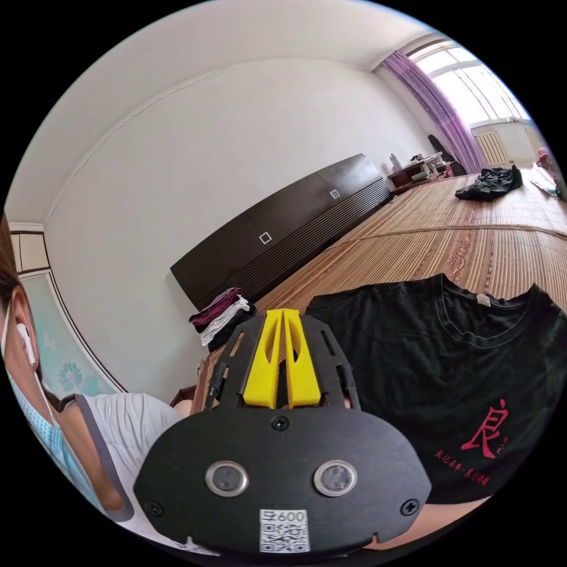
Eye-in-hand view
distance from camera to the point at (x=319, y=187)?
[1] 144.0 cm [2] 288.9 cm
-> [1]
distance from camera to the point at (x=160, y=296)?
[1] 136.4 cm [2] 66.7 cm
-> [1]
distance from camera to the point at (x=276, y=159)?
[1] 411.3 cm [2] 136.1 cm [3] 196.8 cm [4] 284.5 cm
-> [2]
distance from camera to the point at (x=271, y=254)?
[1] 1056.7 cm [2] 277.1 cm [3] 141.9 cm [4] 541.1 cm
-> [3]
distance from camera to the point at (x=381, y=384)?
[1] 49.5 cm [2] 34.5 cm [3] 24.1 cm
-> [3]
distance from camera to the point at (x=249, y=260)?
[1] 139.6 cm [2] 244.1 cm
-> [1]
